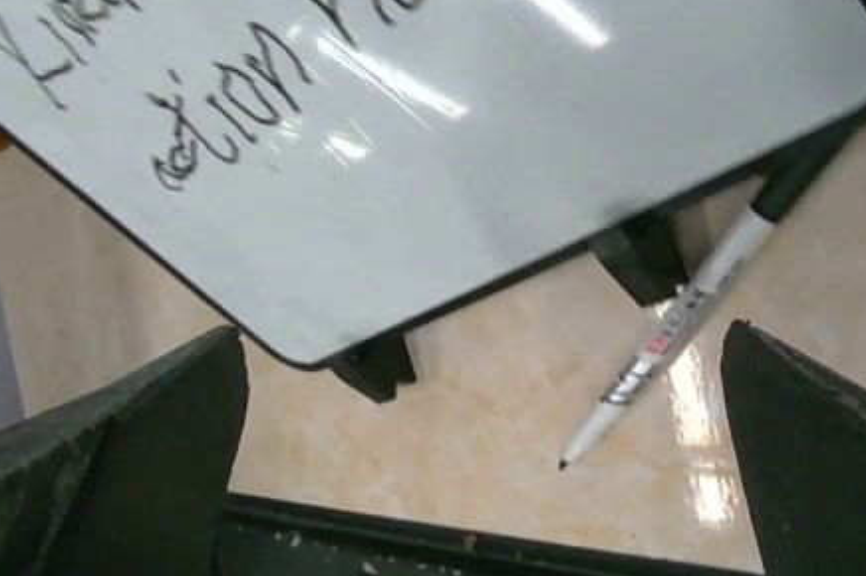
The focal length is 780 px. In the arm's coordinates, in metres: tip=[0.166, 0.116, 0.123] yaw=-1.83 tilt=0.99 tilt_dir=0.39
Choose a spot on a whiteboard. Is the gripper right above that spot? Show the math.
Whiteboard: at (370, 28)
Spot straight below the gripper: (755, 261)
Offset right in the picture ≈ -0.080 m
Offset up in the picture ≈ 0.067 m
Picture right, in the arm's axes = (cos(yaw), sin(yaw)) = (cos(-1.83), sin(-1.83)) = (-0.256, -0.967)
Picture up, in the arm's axes = (-sin(yaw), cos(yaw)) = (0.967, -0.256)
Move = offset right × picture right + offset up × picture up = -0.080 × (-0.256, -0.967) + 0.067 × (0.967, -0.256) = (0.085, 0.060) m
Goal = tip + move = (0.166, 0.116) + (0.085, 0.060) = (0.251, 0.176) m
Length of the move = √(0.085² + 0.060²) = 0.104 m
Lined up (within 0.02 m)? 0.104 ≥ 0.02, so no
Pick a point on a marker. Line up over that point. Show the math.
Marker: at (779, 193)
Spot straight below the gripper: (755, 261)
Offset right in the picture ≈ 0.012 m
Offset up in the picture ≈ 0.023 m
Picture right, in the arm's axes = (cos(yaw), sin(yaw)) = (cos(-1.83), sin(-1.83)) = (-0.256, -0.967)
Picture up, in the arm's axes = (-sin(yaw), cos(yaw)) = (0.967, -0.256)
Move = offset right × picture right + offset up × picture up = 0.012 × (-0.256, -0.967) + 0.023 × (0.967, -0.256) = (0.019, -0.017) m
Goal = tip + move = (0.166, 0.116) + (0.019, -0.017) = (0.185, 0.099) m
Length of the move = √(0.019² + (-0.017)²) = 0.025 m
Already lined up (within 0.02 m)? 0.025 ≥ 0.02, so no
